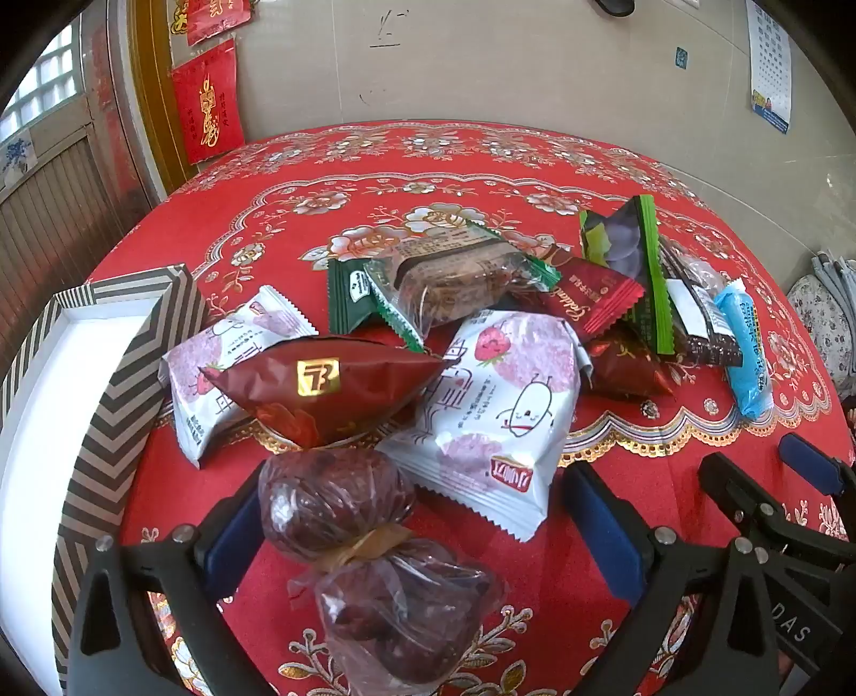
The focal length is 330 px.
**Question:** For a 6.4cm opening, is the maroon packet near (x=321, y=386) narrow enough? (Y/N)
**Answer:** Y.

**Question:** need distance the white strawberry packet near (x=498, y=407) to the maroon packet near (x=321, y=386)
I need it in centimeters.
**Answer:** 5.0

**Question:** ok so the red flowered tablecloth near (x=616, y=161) and the white strawberry packet near (x=498, y=407), which one is further away from the camera in this shot
**Answer:** red flowered tablecloth

